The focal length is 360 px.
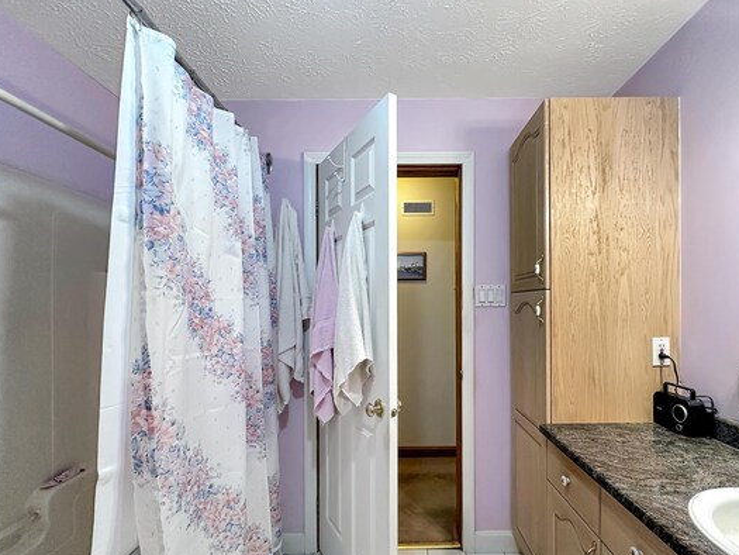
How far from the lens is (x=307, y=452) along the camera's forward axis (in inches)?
73.2

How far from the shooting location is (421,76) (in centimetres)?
177

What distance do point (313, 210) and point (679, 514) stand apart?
1817 millimetres

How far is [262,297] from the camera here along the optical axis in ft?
5.12

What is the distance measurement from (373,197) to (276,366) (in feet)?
3.07

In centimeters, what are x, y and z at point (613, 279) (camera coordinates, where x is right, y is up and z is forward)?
(97, -1, 134)

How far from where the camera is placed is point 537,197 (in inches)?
58.4

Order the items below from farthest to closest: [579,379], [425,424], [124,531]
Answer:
[425,424]
[579,379]
[124,531]

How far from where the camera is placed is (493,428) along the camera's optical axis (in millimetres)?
1800

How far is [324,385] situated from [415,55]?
1.49 m

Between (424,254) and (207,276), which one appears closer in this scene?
(207,276)

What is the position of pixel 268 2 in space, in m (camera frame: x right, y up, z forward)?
(-0.35, 0.98, 1.38)

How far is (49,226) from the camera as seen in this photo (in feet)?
4.41

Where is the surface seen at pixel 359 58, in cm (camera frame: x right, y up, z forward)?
(-3, 96, 166)

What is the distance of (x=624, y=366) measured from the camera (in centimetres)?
131

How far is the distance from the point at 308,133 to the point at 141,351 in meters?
1.44

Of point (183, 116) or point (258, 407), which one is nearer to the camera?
point (183, 116)

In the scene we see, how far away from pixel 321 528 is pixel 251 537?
22.0 inches

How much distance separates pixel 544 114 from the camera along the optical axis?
56.4 inches

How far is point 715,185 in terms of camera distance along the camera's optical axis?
46.4 inches

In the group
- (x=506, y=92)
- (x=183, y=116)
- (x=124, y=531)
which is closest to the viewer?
(x=124, y=531)

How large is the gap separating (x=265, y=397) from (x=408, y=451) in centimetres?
193

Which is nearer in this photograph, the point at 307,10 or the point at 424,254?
the point at 307,10
